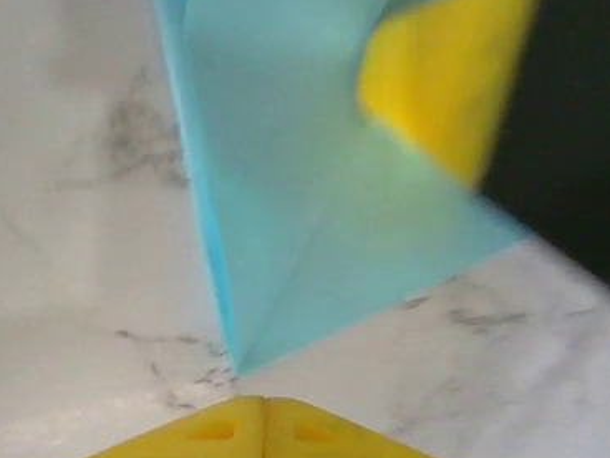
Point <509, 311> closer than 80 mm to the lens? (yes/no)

no

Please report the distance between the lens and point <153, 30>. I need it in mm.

105 mm

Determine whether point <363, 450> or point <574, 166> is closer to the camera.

point <363, 450>

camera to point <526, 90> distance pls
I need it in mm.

97 mm

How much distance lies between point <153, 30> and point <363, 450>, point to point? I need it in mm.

73 mm

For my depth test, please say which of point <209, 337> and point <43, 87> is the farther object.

point <209, 337>

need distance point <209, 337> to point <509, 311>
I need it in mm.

89 mm

